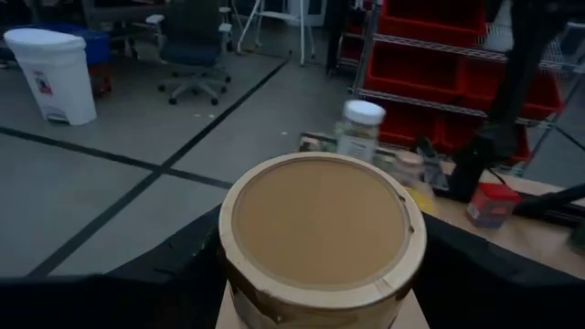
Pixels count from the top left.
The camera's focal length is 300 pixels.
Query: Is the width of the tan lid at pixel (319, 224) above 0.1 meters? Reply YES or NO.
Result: NO
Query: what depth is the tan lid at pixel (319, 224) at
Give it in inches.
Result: It's roughly 3.4 inches from the lens.
